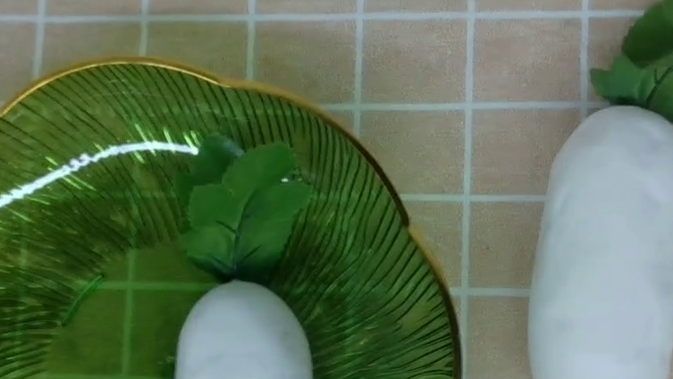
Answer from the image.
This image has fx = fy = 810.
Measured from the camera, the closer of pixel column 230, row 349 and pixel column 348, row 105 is pixel column 230, row 349.
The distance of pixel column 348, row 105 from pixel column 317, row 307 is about 8.7 centimeters.
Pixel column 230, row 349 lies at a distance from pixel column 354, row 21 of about 15.2 centimeters.
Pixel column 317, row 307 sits 33.8 centimeters from the camera.
